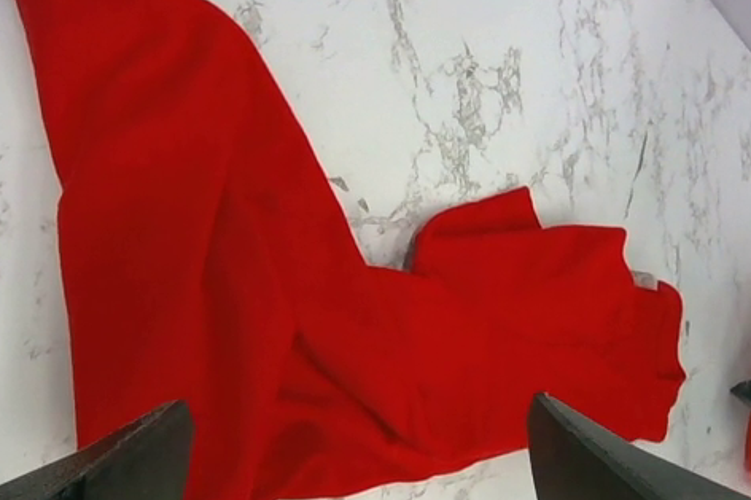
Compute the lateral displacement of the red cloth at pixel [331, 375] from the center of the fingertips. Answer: 0.6in to the left to line up with the red cloth at pixel [331, 375].
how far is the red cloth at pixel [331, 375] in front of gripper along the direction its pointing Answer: Still 4.5in.
